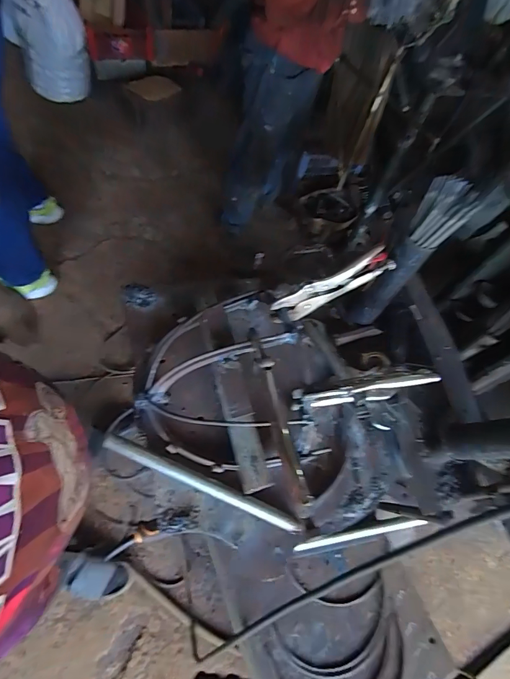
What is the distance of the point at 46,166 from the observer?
1.73 m

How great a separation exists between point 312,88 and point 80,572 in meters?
1.49

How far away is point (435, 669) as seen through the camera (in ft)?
2.20

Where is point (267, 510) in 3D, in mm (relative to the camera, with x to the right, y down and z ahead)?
(20, 203, 465)

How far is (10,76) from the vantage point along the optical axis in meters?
1.92

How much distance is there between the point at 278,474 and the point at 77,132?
2.08 metres

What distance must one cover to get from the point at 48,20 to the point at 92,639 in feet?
7.66

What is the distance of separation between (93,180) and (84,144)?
26.2 centimetres

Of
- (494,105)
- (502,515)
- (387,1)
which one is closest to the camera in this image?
(502,515)

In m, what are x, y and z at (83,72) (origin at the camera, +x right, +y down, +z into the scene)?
(-0.836, -1.341, 1.933)

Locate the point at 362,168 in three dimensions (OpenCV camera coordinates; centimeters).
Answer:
(62.0, -97.8, 204.4)

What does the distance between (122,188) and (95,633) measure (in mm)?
1648

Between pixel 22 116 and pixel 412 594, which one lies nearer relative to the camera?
pixel 412 594

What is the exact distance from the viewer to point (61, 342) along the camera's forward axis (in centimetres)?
142.5

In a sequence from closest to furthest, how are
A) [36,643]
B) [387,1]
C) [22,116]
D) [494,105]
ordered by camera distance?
[387,1] < [36,643] < [494,105] < [22,116]

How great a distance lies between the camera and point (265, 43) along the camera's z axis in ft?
3.30

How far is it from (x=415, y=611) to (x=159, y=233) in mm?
1566

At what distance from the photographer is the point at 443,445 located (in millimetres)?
537

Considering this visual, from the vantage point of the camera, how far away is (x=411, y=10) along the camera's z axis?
2.769ft

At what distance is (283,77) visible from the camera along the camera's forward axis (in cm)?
105.2

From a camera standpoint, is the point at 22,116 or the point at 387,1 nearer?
the point at 387,1

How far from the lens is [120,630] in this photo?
1060 millimetres

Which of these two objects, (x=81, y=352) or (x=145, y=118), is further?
(x=145, y=118)
